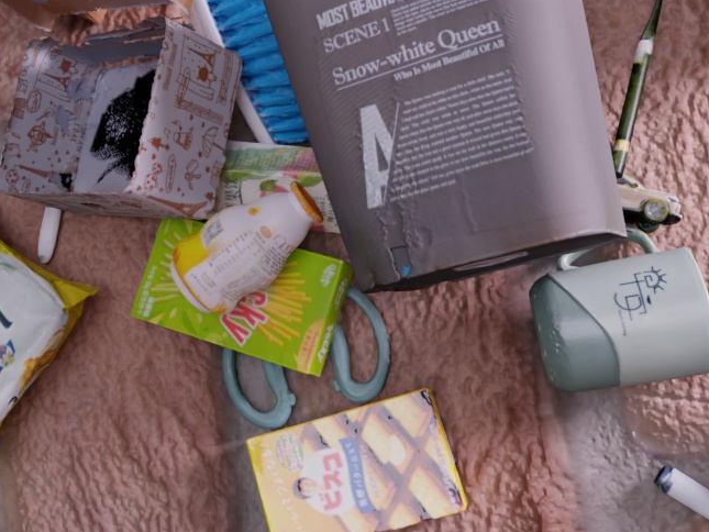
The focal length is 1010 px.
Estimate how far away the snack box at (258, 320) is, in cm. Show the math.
Edges: (147, 262), (337, 320)
Real size ≈ 14.8 cm
Size in the image = √((337 - 147)² + (320 - 262)²) = 199 px
Distance from the camera = focal length × real size / size in the image = 1010 × 14.8 / 199 = 75.1 cm
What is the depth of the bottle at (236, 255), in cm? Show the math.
Edges: (179, 290), (315, 202)
Real size ≈ 11.3 cm
Size in the image = √((315 - 179)² + (290 - 202)²) = 162 px
Distance from the camera = focal length × real size / size in the image = 1010 × 11.3 / 162 = 70.5 cm
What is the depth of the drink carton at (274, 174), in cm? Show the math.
Edges: (216, 204), (339, 230)
Real size ≈ 9.4 cm
Size in the image = √((339 - 216)² + (230 - 204)²) = 126 px
Distance from the camera = focal length × real size / size in the image = 1010 × 9.4 / 126 = 75.3 cm
